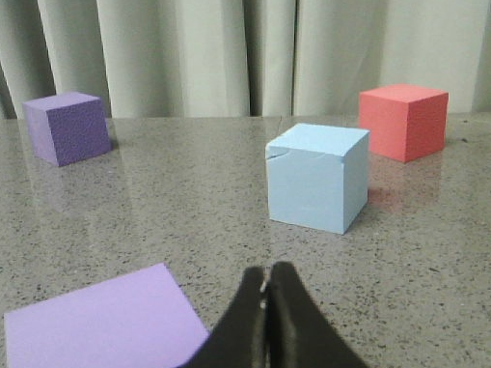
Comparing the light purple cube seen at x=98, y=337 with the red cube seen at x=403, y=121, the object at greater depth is the red cube.
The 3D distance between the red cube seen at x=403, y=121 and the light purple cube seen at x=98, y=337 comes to 35.4cm.
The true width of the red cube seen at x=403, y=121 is 8.4cm.
